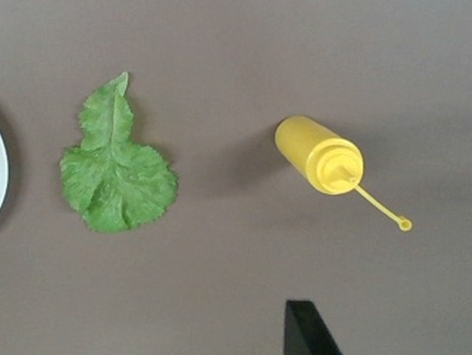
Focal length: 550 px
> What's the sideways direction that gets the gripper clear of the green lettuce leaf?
right
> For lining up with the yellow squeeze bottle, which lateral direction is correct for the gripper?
right
